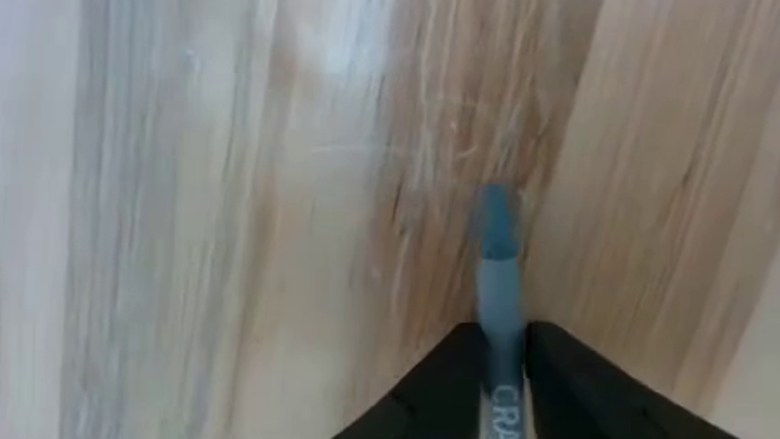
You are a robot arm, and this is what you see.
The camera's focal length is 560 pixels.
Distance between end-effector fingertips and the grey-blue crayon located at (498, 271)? The separation between the fingertips and the grey-blue crayon located at (498, 271) measures 0.7 inches.
